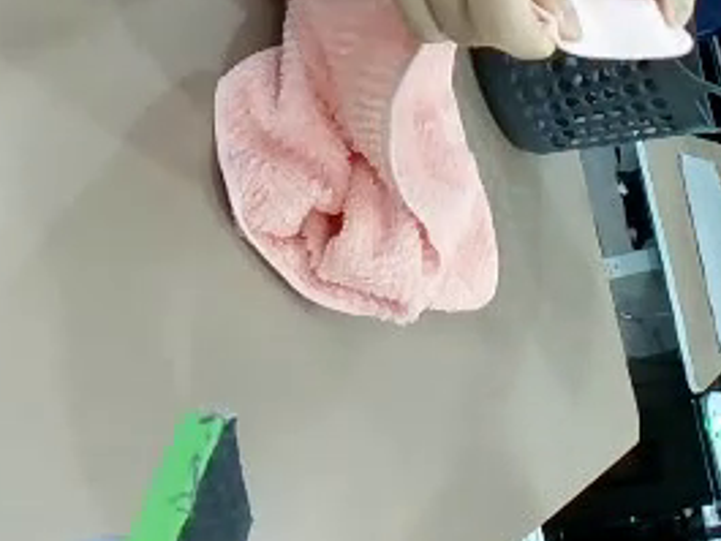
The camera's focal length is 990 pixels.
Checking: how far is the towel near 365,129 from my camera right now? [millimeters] Approximately 636 millimeters.
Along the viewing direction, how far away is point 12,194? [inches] Approximately 17.7 inches.
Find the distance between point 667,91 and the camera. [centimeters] Approximately 105.0 centimeters.
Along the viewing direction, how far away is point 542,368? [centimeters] Approximately 96.2 centimeters.
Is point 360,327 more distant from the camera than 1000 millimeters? No.
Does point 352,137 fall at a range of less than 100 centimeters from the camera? Yes.
